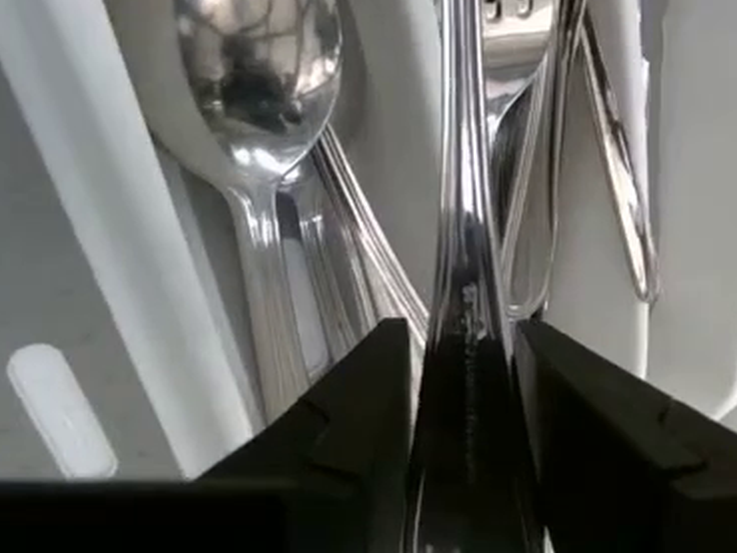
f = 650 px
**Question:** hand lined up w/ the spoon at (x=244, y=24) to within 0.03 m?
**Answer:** Nope.

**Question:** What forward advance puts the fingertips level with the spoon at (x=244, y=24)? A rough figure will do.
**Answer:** 0.03 m forward.

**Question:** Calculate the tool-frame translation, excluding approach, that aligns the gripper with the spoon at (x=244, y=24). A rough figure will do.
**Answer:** 0.04 m left, 0.05 m up.

